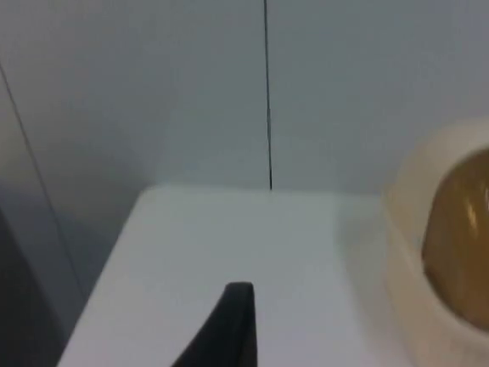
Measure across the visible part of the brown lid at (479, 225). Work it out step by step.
Real size ≈ 15.9 cm
Opposite edges: (479, 153), (479, 327)
Size in pixels = 327 - 153 = 174 px
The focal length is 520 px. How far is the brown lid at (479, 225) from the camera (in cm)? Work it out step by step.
Distance from the camera = focal length × real size / size in pixels = 520 × 15.9 / 174 = 47.5 cm
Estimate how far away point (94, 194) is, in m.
0.90
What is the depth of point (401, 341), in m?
0.60
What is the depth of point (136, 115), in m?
0.80
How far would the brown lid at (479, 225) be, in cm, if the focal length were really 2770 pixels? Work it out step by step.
Distance from the camera = focal length × real size / size in pixels = 2770 × 15.9 / 174 = 253.1 cm
